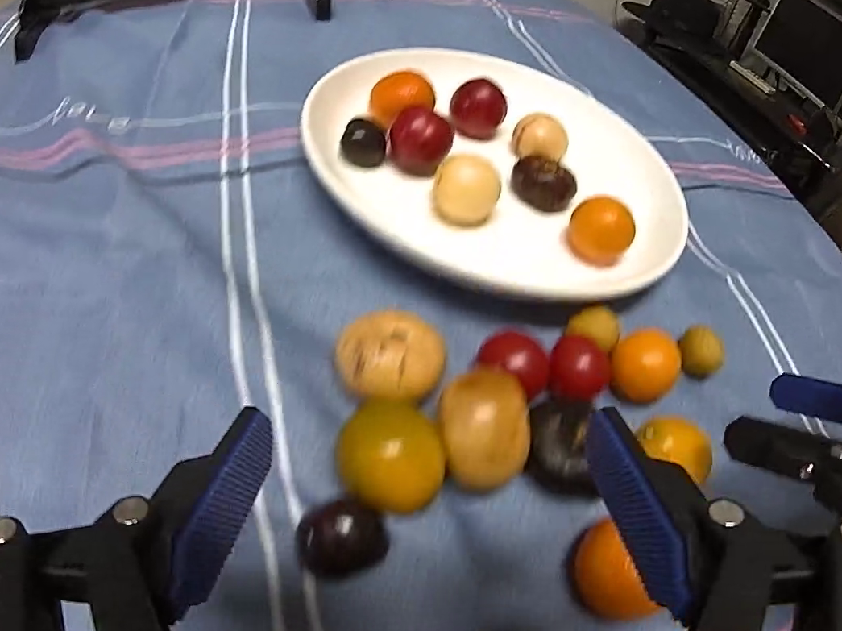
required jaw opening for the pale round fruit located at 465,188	3.8 centimeters
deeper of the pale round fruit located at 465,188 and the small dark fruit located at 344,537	the pale round fruit
